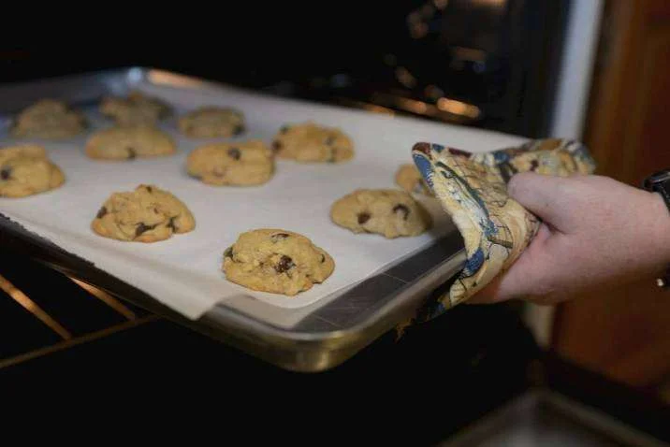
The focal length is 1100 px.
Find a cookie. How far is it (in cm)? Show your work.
Position in the image: (276, 262)
Edges: (224, 258), (334, 266)
Size in the image = √((334 − 224)² + (266 − 258)²) = 110 px
Real size ≈ 6.8 cm
Distance = focal length × real size ÷ size in the image = 1100 × 6.8 ÷ 110 = 68.0 cm
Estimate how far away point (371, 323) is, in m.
0.579
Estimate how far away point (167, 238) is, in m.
0.736
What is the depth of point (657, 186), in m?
0.711
